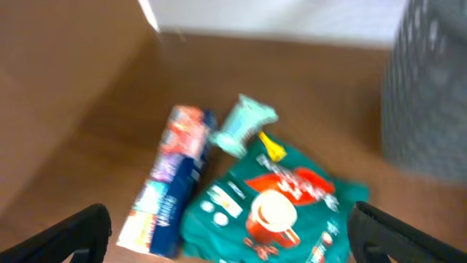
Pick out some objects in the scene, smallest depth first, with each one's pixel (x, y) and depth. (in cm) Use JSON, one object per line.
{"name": "dark gray basket", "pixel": [425, 94], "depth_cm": 24.8}
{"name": "green snack bag", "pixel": [276, 204], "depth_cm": 32.6}
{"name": "blue snack bar", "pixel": [152, 225], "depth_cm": 34.7}
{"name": "light green wrapped candy", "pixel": [248, 116], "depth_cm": 46.7}

